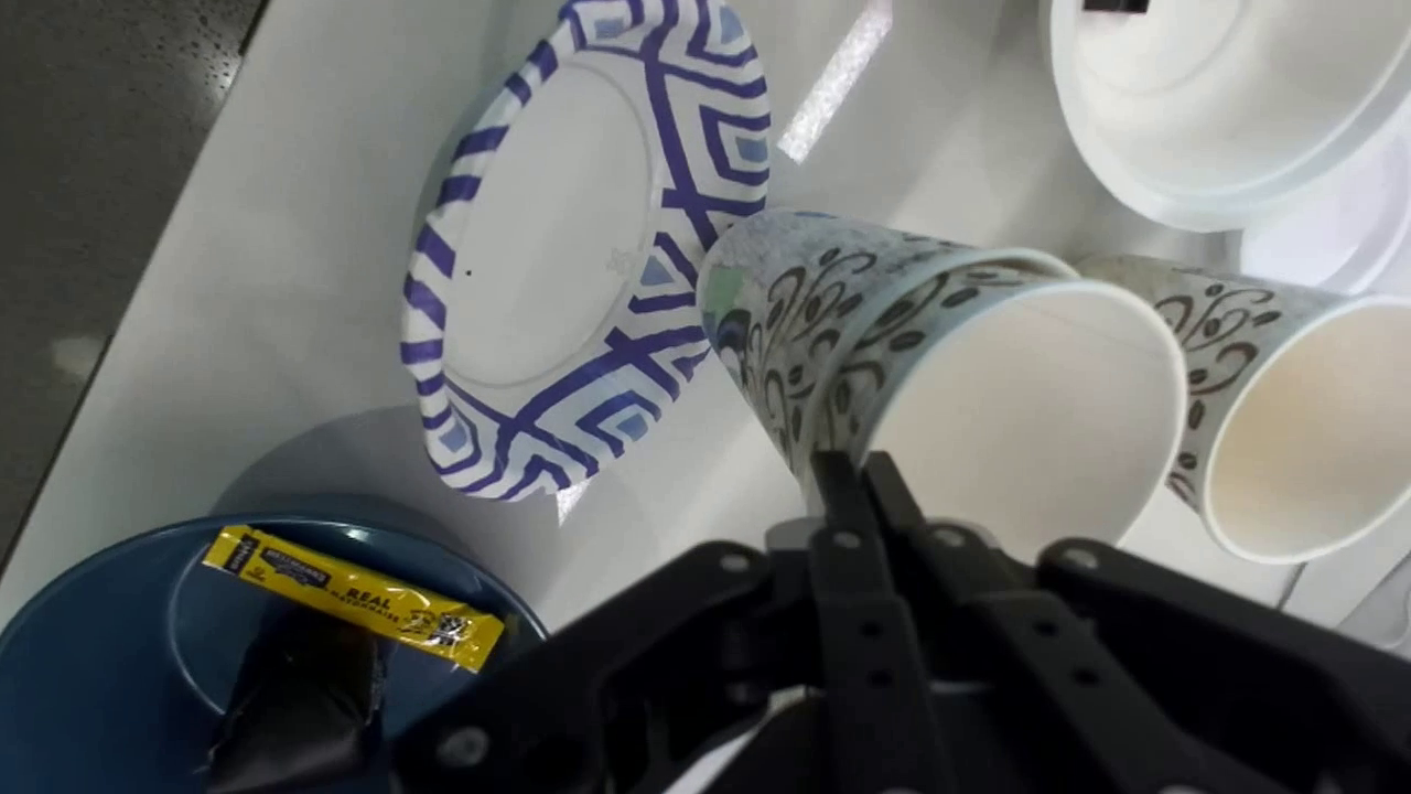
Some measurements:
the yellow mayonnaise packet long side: 4.3 in
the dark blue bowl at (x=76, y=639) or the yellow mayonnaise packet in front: The dark blue bowl
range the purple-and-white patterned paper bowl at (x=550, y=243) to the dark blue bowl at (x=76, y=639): 7.8 in
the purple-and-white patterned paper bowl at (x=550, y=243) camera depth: 11.0 in
